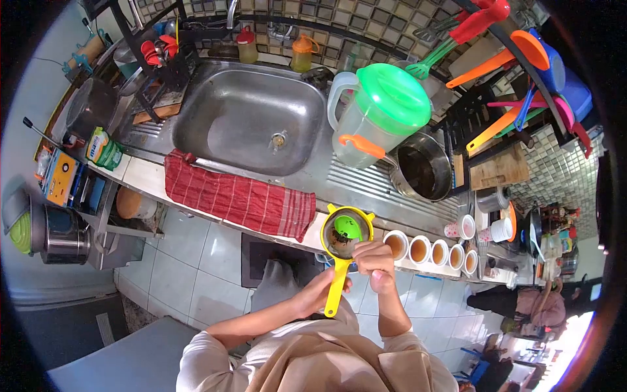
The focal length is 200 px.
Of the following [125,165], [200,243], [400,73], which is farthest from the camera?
[200,243]

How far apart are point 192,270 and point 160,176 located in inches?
40.20

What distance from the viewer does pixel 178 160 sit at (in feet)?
1.495

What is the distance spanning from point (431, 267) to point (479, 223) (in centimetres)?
32.1

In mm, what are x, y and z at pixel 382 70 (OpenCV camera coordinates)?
(143, -245, 295)

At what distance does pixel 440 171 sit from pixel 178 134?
83.9cm

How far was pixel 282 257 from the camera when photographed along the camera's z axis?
120.3cm

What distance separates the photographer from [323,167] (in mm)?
526

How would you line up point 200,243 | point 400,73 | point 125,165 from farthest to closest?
1. point 200,243
2. point 125,165
3. point 400,73

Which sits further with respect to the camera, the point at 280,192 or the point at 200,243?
the point at 200,243

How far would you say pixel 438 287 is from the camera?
1.355m

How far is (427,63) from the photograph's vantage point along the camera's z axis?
236 millimetres

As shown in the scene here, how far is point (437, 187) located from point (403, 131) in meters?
0.282

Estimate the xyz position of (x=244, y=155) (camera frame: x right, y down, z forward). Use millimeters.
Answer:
(-204, -157, 642)

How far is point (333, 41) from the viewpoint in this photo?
49.1 cm

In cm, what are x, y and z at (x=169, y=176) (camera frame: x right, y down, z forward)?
(-36.4, -6.9, 44.6)

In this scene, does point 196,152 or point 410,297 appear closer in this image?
point 196,152

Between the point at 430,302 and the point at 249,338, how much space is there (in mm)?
1729

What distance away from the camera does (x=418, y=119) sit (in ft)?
1.033

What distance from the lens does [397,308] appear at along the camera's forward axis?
307 millimetres

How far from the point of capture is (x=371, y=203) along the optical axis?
525 mm

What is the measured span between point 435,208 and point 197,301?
149.6 cm

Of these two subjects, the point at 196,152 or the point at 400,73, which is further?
the point at 196,152
